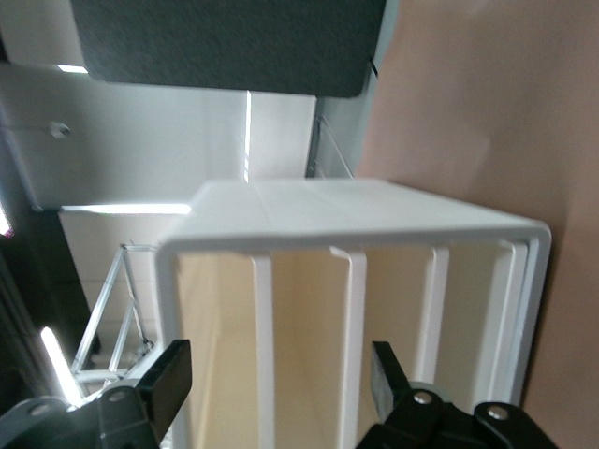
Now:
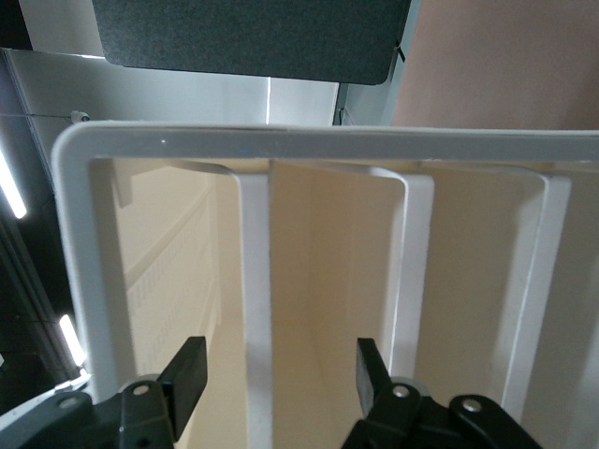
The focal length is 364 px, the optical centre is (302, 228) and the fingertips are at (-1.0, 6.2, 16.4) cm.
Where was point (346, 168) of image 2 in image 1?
[316, 249]
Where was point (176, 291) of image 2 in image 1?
[199, 317]
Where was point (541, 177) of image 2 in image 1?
[432, 248]
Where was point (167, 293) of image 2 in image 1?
[196, 320]
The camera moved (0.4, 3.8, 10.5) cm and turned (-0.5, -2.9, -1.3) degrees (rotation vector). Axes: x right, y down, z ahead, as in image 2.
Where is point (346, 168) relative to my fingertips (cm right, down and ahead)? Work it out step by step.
Match in image 1: (316, 249)
Lens distortion: small
Without the rotation = (316, 249) rotated by (0.5, 2.9, 1.3) degrees = (334, 246)
Parallax in y = 246 − 168 = 78 px
Pixels from centre = 246 − 228 = 18 px
Depth = (focal length × move down − pixels from centre × move ahead) ÷ parallax = (364 × 3.8 − 18 × 10.5) ÷ 78 = (1383.2 − 189) ÷ 78 = 1194.2 ÷ 78 = 15.3 cm
Right of the camera = (x − centre x) × depth ÷ focal length = (346 − 302) × 15.3 ÷ 364 = 1.8 cm
Down from the camera = (y − centre y) × depth ÷ focal length = (168 − 228) × 15.3 ÷ 364 = -2.5 cm
From the fingertips = (right, down, depth) − fingertips = (1.8, -2.5, 15.3) − (-1.0, 6.2, 16.4) = (2.8, -8.7, -1.1) cm
Between the fingers? no
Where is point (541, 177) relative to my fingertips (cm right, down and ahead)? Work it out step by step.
Match in image 1: (432, 248)
Lens distortion: small
Without the rotation = (432, 248) rotated by (0.5, 2.9, 1.3) degrees = (453, 248)
Parallax in x = 453 − 541 = -88 px
Pixels from centre = 453 − 302 = 151 px
Depth = (focal length × move right − pixels from centre × move ahead) ÷ parallax = (364 × 0.4 − 151 × 10.5) ÷ (-88) = (145.6 − 1585.5) ÷ (-88) = -1439.9 ÷ (-88) = 16.4 cm
Right of the camera = (x − centre x) × depth ÷ focal length = (541 − 302) × 16.4 ÷ 364 = 10.8 cm
Down from the camera = (y − centre y) × depth ÷ focal length = (177 − 228) × 16.4 ÷ 364 = -2.3 cm
From the fingertips = (right, down, depth) − fingertips = (10.8, -2.3, 16.4) − (-1.0, 6.2, 16.4) = (11.8, -8.5, 0.0) cm
Between the fingers? no
